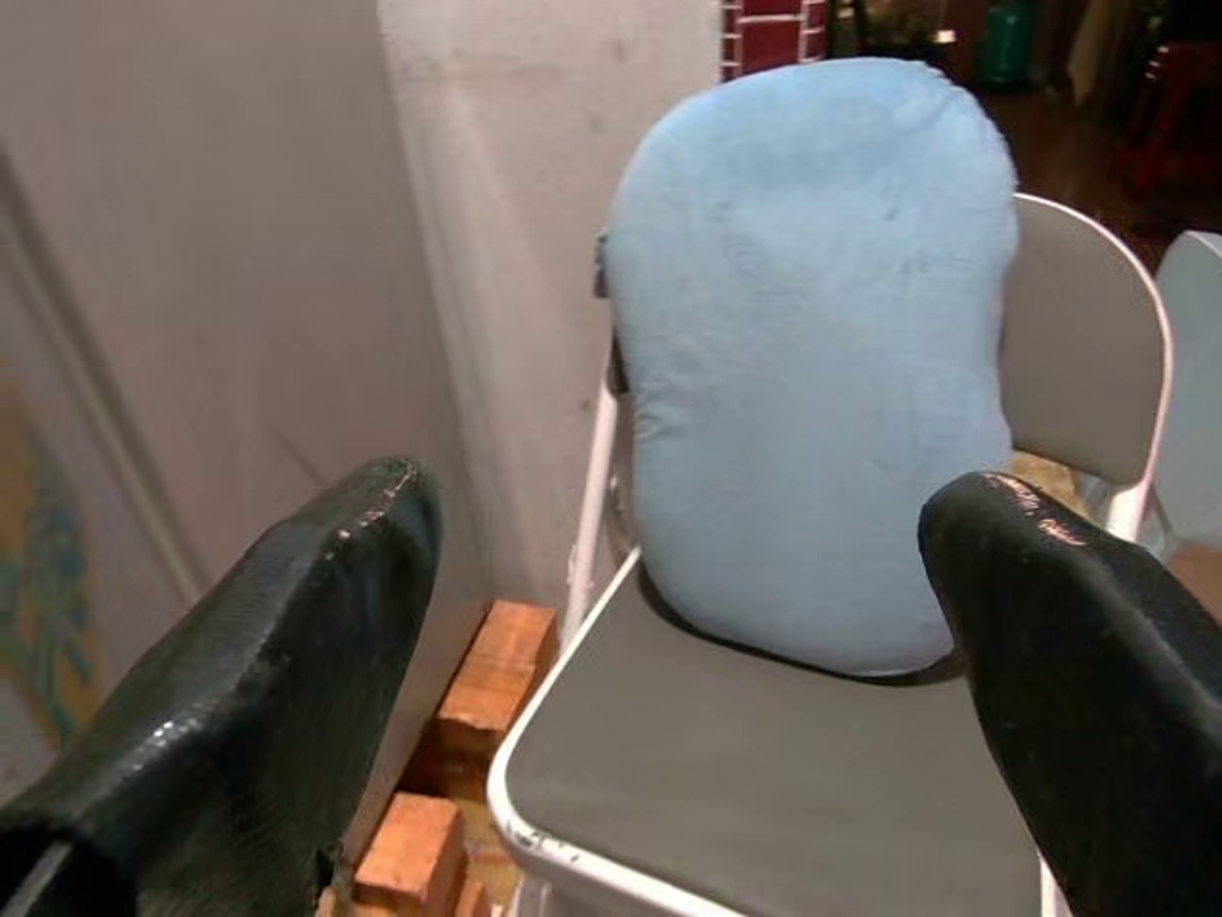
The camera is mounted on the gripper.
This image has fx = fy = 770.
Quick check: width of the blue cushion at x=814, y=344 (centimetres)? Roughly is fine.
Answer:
About 27 centimetres
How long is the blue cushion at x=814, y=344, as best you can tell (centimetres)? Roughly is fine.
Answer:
About 44 centimetres
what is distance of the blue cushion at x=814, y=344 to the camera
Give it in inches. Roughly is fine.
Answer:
About 21 inches
